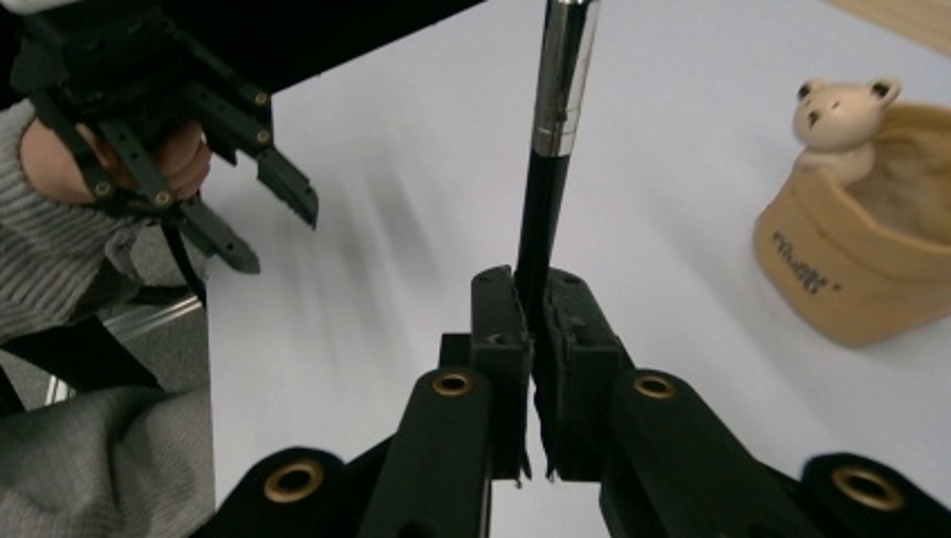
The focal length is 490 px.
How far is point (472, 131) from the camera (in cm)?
37.2
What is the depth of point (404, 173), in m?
0.365
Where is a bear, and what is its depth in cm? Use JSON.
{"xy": [839, 110], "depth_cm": 17.2}
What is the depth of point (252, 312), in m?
0.327
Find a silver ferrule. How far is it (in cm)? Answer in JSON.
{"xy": [573, 36], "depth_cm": 6.7}
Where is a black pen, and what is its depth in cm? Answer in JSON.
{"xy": [566, 77], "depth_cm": 7.1}
